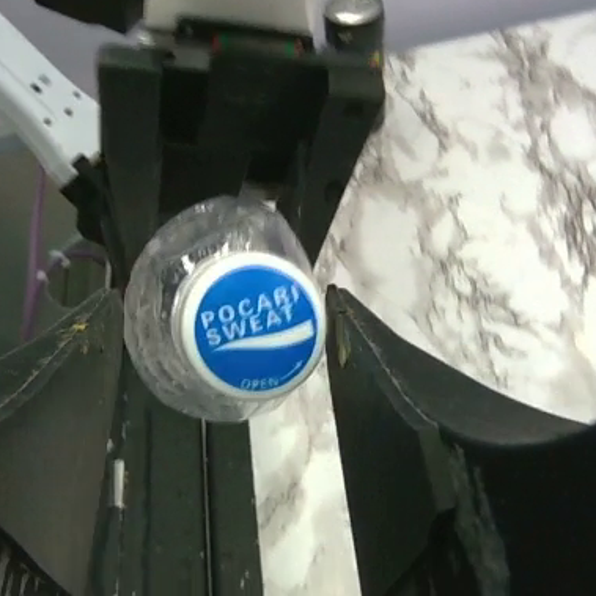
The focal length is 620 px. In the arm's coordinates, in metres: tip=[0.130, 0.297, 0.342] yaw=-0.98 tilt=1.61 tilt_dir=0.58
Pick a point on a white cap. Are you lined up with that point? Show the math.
White cap: at (249, 309)
Going straight down, the gripper lands at: (222, 303)
Error right in the picture: about 0.010 m
Error up in the picture: about -0.019 m
Picture right, in the arm's axes = (cos(yaw), sin(yaw)) = (cos(-0.98), sin(-0.98)) = (0.557, -0.830)
Picture up, in the arm's axes = (-sin(yaw), cos(yaw)) = (0.830, 0.557)
Move = error right * picture right + error up * picture up = 0.010 * (0.557, -0.830) + (-0.019) * (0.830, 0.557) = (-0.010, -0.019) m
New position = tip + move = (0.130, 0.297) + (-0.010, -0.019) = (0.120, 0.278) m
Distance to move = sqrt((-0.010)^2 + (-0.019)^2) = 0.021 m
Lined up (within 0.02 m)? 0.021 >= 0.02, so no
